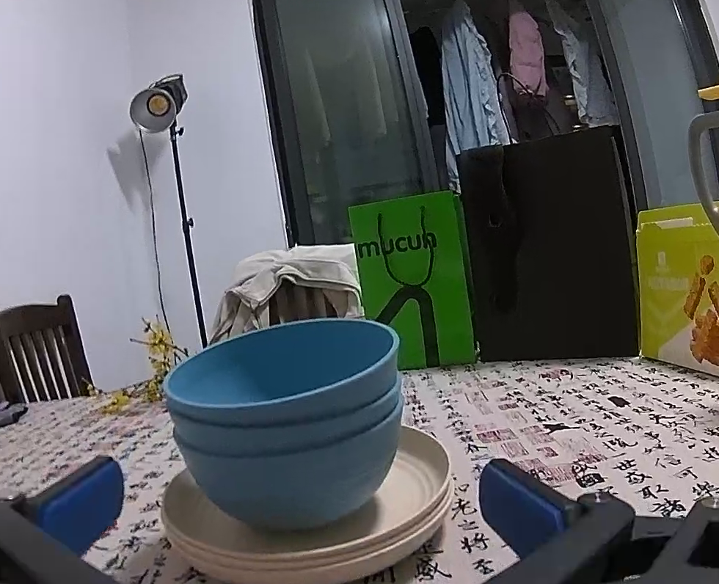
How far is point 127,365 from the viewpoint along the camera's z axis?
75.88 inches

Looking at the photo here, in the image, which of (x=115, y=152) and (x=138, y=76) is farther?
(x=138, y=76)

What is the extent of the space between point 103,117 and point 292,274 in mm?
1134

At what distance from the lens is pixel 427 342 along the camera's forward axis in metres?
0.887

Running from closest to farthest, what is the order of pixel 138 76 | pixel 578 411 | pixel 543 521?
pixel 543 521
pixel 578 411
pixel 138 76

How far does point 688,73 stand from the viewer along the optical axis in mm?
2400

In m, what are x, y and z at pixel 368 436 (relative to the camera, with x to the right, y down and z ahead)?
(0.006, 0.081, 0.301)

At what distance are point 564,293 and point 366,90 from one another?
1.937 metres

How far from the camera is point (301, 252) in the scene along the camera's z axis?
167.3 cm

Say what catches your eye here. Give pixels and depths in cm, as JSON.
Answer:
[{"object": "table", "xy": [631, 456], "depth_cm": 39.9}]

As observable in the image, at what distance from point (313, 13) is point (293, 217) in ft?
3.400

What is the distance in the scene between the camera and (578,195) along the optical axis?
756mm

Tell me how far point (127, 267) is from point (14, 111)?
85.5 centimetres

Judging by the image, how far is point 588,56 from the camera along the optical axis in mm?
2972

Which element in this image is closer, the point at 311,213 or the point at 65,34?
the point at 65,34

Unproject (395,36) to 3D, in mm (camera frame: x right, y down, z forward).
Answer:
(191, -1218, 2402)

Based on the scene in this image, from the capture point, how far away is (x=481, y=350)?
867 mm

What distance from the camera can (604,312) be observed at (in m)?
0.754
